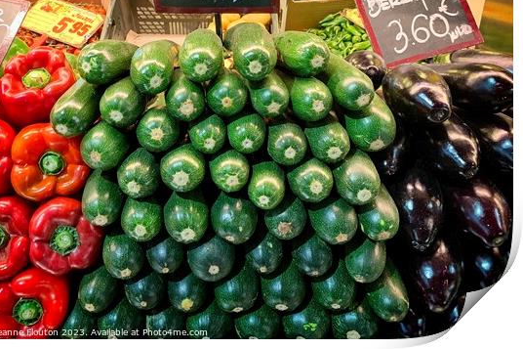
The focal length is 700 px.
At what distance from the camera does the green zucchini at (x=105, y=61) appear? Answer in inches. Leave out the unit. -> 33.1
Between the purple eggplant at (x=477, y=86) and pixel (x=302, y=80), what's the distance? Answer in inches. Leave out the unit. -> 9.5
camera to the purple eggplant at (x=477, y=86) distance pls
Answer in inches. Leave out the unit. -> 35.6
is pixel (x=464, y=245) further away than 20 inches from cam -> yes
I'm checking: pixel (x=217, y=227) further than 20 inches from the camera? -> yes
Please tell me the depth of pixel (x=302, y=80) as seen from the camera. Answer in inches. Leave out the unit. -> 33.2
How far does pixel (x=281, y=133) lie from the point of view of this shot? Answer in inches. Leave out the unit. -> 32.6
